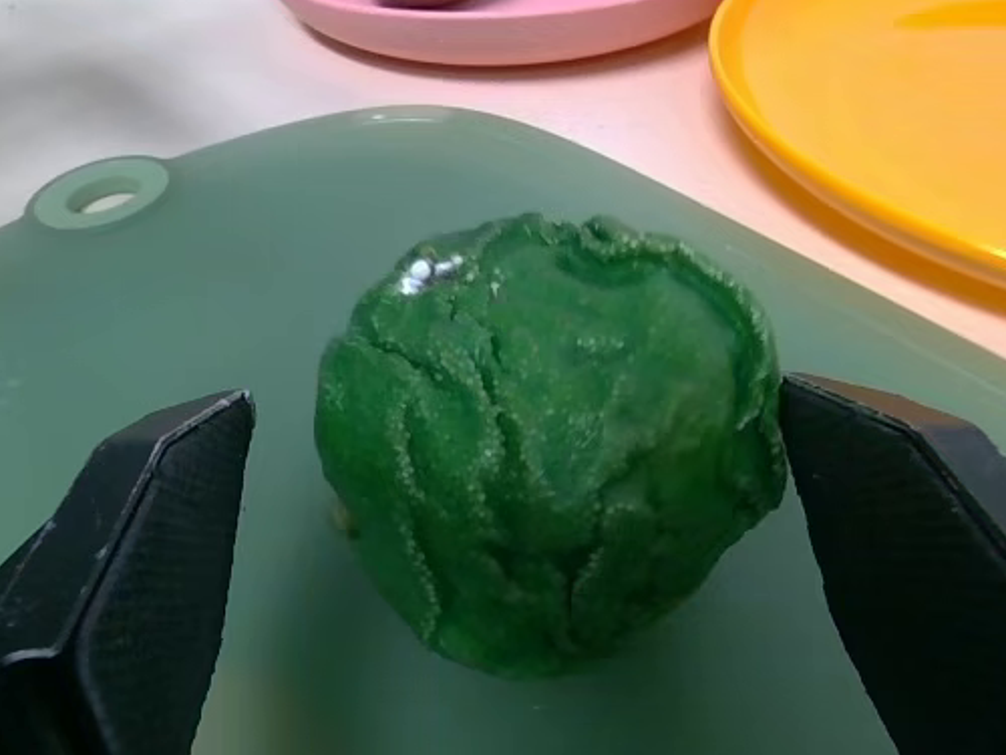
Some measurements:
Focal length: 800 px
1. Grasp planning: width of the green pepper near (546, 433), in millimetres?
55 millimetres
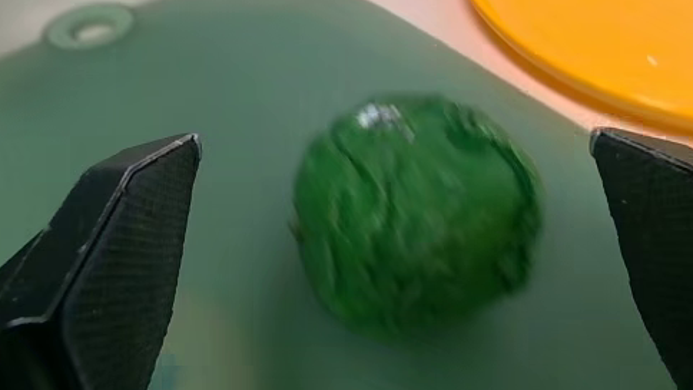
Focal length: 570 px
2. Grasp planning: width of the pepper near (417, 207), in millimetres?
55 millimetres
